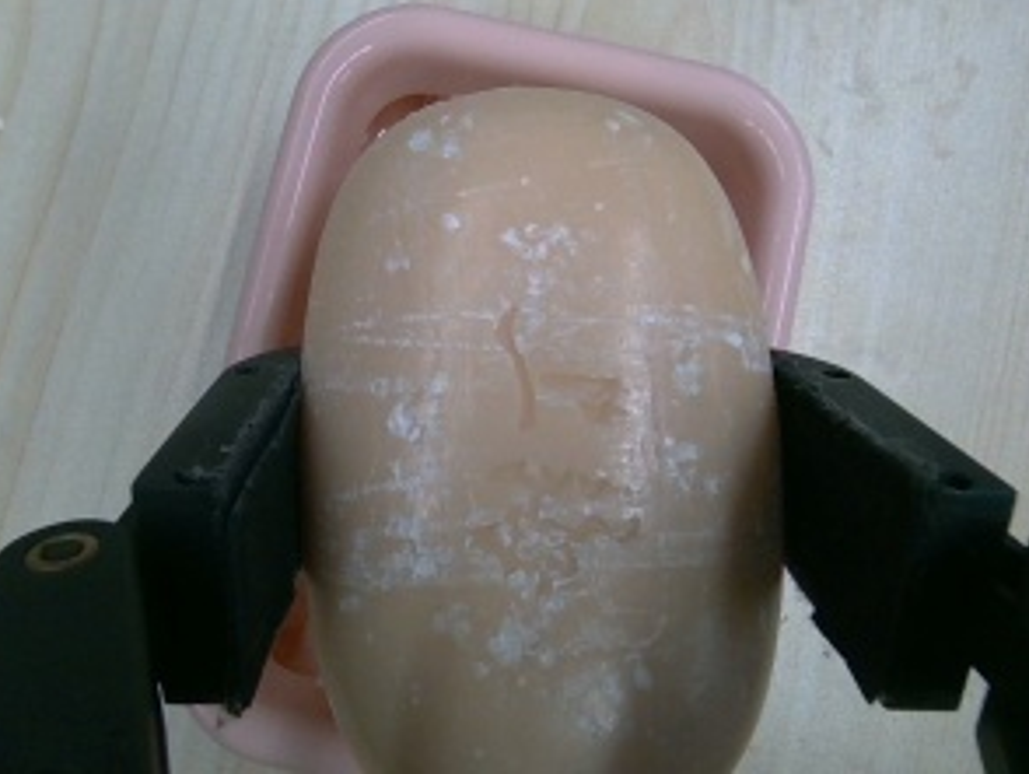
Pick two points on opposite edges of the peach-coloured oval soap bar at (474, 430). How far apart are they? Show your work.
True size ≈ 5.1 cm
Opposite edges: (306, 430), (775, 430)
Size in pixels = 775 − 306 = 469 px
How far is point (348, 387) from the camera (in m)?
0.080
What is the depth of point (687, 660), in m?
0.074
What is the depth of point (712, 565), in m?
0.076
